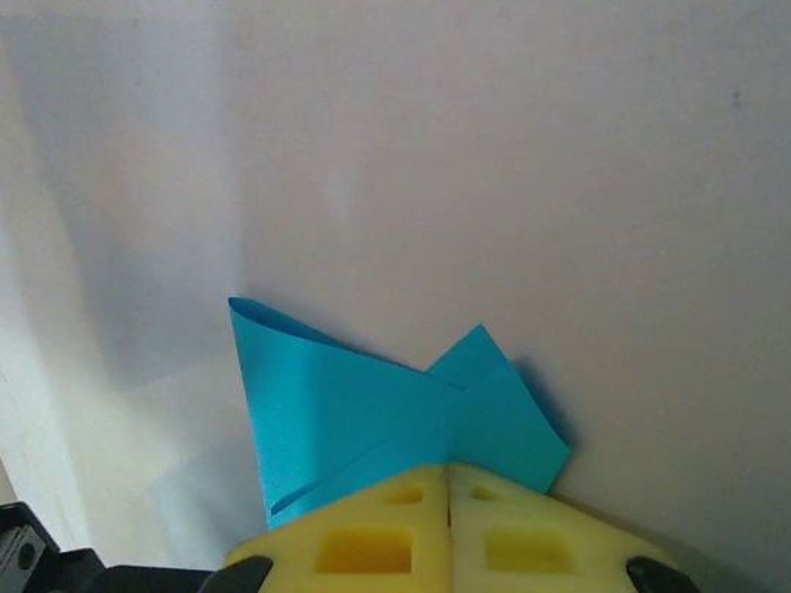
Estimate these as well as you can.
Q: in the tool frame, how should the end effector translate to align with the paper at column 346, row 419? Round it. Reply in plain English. Lining the jaws up with the paper requires a translation of 0.02 metres to the left and 0.00 metres up.
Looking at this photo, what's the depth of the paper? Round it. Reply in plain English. The paper appears at a camera distance of 0.11 metres.
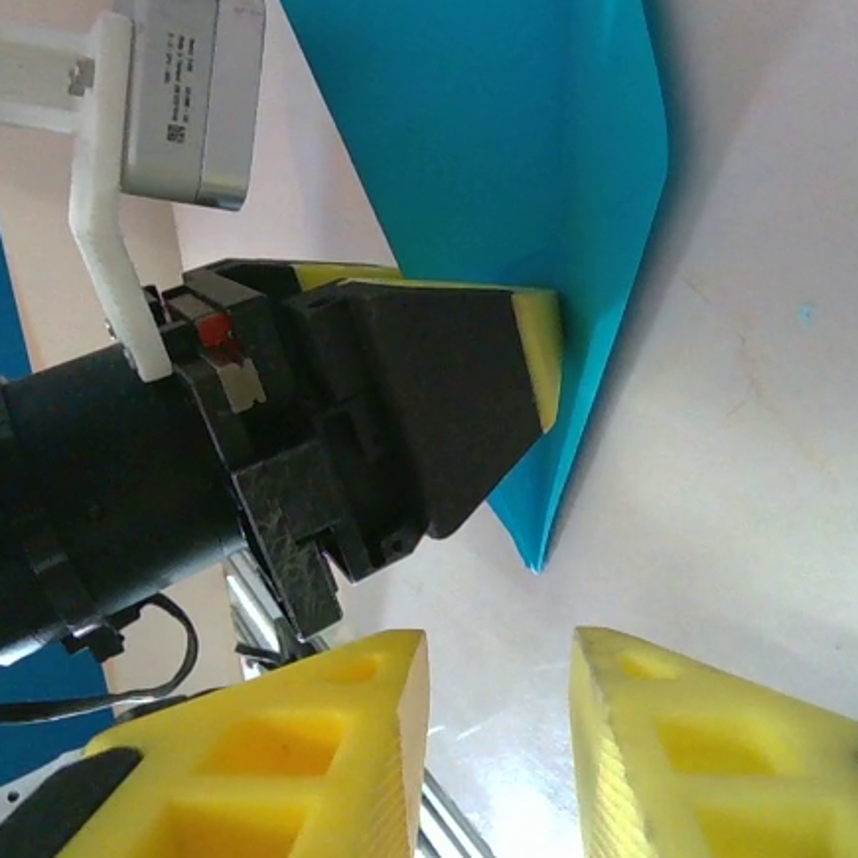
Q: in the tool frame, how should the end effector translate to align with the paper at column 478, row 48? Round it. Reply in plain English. Lining the jaws up with the paper at column 478, row 48 requires a translation of 0.01 metres to the left and 0.06 metres up.
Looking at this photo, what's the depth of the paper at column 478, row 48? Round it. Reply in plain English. The paper at column 478, row 48 appears at a camera distance of 0.19 metres.
